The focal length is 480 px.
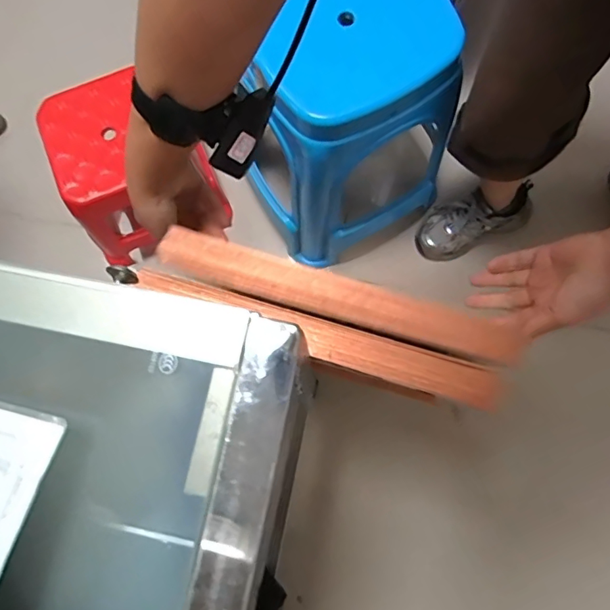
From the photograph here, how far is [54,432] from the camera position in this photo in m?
0.238

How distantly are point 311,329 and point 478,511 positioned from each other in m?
1.325

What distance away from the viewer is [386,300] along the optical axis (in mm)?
428

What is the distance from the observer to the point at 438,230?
3.193ft

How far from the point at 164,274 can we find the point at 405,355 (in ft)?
0.749

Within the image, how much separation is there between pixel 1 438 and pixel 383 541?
1.446 m

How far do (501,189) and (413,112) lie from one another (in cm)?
33.5

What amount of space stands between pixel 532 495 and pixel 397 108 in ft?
4.303

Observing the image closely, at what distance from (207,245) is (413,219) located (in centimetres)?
65.7

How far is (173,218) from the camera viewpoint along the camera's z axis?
18.18 inches

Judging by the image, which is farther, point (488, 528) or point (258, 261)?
point (488, 528)

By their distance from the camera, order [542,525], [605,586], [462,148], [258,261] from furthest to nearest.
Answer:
[542,525], [605,586], [462,148], [258,261]

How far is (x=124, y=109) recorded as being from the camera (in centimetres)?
85.7

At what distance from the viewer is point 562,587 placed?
1335 mm

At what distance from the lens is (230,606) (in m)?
0.238

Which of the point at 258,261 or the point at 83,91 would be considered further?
the point at 83,91

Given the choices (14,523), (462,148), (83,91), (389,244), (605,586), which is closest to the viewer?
(14,523)

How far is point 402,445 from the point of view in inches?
63.40

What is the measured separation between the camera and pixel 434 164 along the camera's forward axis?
892 mm

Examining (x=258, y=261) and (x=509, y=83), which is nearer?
(x=258, y=261)

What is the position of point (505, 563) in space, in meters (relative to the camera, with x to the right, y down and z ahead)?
(0.583, 0.752, 1.402)

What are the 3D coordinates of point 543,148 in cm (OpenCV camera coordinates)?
(35.4, -23.1, 71.3)

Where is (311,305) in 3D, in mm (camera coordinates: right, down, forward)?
(6, 0, 433)
